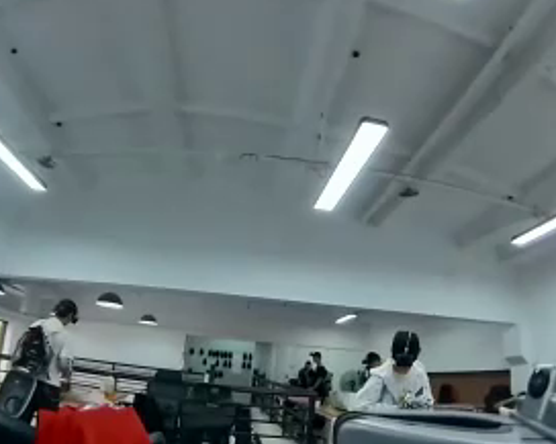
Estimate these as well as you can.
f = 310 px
[request] Out of the surface at (123, 199) and the surface at (95, 123), which is closer in?
[reply] the surface at (95, 123)
[request] What's nearer the camera in this picture, the surface at (93, 250) or the surface at (460, 205)?
[reply] the surface at (93, 250)
[request] How distant is the surface at (467, 74) from the surface at (95, 123) (m)?
[reply] approx. 3.91 m
[request] Say the depth of the surface at (191, 174). Use m.
[reply] approx. 4.40 m
